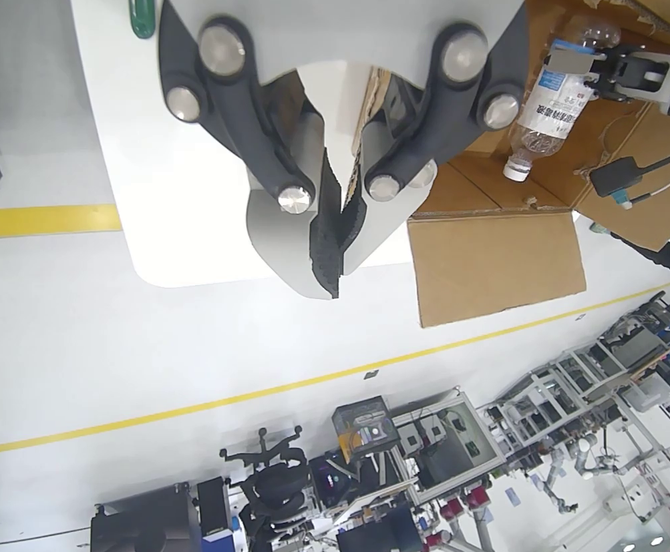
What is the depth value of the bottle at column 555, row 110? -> Depth: 0.34 meters.
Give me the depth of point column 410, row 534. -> Roughly 2.64 meters from the viewpoint.
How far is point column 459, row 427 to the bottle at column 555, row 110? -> Around 3.90 meters, point to point.
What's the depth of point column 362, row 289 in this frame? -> It's about 1.77 meters away.
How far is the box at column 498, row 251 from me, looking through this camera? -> 0.40 meters, roughly.
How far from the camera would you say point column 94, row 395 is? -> Estimated at 1.62 meters.
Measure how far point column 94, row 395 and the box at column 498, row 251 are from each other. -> approx 2.01 meters
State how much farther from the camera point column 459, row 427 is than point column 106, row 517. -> It's 0.91 meters farther away.
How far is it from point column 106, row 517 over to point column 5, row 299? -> The distance is about 2.73 meters.
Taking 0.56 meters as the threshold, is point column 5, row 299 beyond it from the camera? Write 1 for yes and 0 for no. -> 1
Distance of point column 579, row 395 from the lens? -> It's about 4.44 meters away.
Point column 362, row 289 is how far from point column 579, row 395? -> 4.57 meters or so.
